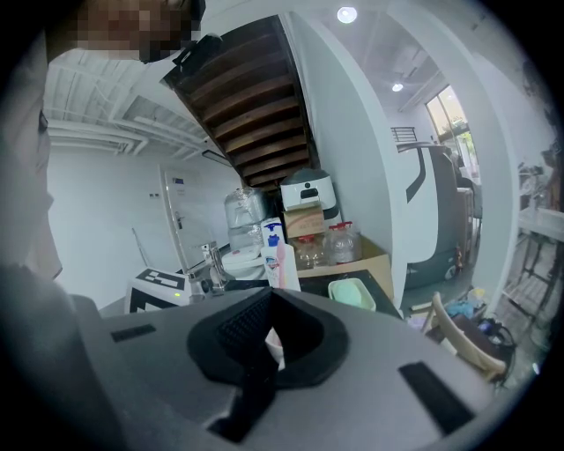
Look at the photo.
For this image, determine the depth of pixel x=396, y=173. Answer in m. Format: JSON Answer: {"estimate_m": 0.44}
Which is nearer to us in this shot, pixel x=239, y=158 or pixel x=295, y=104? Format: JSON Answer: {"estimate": "pixel x=295, y=104"}
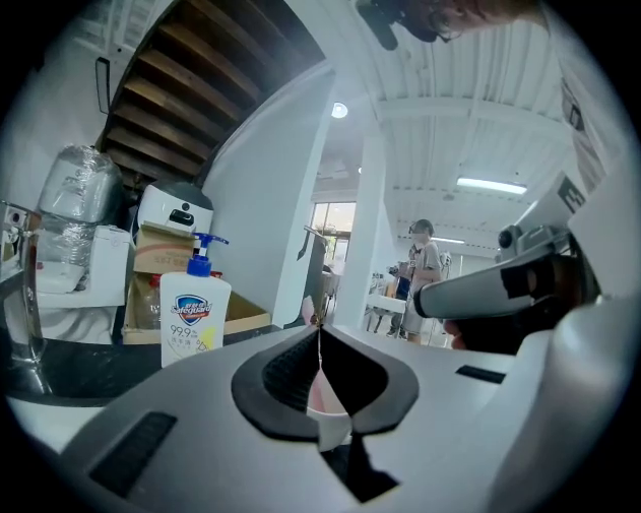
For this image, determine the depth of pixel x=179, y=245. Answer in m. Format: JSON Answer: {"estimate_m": 0.63}
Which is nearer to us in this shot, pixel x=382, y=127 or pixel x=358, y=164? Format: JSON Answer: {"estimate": "pixel x=382, y=127"}
